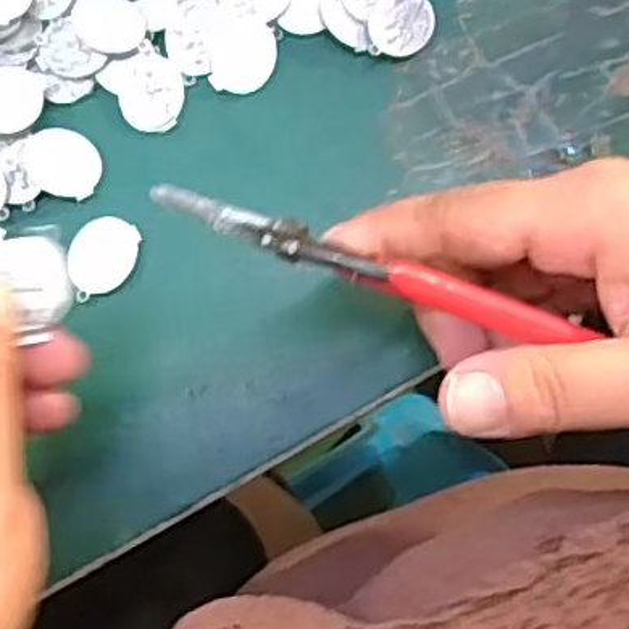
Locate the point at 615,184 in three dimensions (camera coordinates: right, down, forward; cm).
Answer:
(7.0, -3.1, 21.9)

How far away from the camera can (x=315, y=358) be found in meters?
0.295

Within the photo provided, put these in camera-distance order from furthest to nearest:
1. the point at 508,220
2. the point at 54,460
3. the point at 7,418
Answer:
the point at 54,460, the point at 508,220, the point at 7,418

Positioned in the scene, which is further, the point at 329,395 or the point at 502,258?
the point at 329,395

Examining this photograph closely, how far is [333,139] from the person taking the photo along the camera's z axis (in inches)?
12.14

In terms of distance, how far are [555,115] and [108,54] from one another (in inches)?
5.92

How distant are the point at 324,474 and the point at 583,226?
672 mm

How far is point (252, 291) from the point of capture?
0.297 meters

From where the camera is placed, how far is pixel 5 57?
11.85 inches

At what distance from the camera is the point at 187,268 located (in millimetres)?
299

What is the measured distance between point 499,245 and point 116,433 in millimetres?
137

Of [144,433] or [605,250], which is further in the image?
[144,433]

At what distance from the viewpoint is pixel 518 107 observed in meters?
0.307

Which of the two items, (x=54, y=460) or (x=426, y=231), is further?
(x=54, y=460)

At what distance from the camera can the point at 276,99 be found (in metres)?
0.309

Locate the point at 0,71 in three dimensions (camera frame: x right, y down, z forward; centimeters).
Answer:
(-10.4, -8.0, 29.7)

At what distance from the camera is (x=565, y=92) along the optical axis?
0.307 m

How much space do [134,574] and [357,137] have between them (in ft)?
1.157

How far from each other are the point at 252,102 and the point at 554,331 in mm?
137

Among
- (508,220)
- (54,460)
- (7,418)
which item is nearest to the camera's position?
(7,418)

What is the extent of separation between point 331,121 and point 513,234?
10.0 centimetres

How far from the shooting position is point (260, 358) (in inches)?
11.65

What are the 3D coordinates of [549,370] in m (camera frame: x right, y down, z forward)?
(0.053, 0.012, 0.217)
